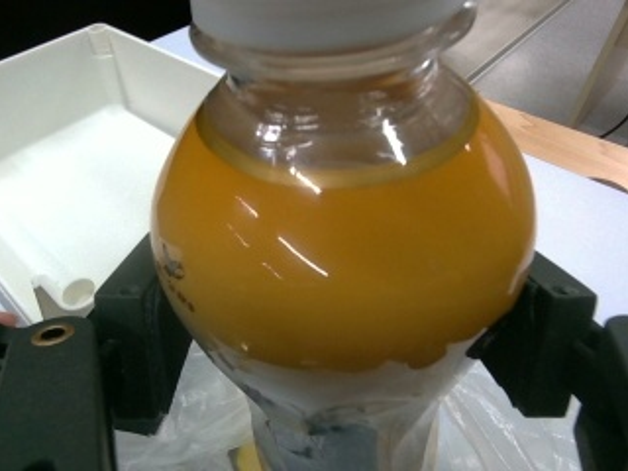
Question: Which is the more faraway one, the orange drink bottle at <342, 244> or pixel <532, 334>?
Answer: Pixel <532, 334>.

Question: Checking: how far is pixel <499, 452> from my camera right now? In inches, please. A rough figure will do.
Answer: Approx. 9 in.

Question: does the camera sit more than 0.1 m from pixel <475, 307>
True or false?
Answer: False.

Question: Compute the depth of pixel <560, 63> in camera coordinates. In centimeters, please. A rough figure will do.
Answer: Approx. 184 cm.

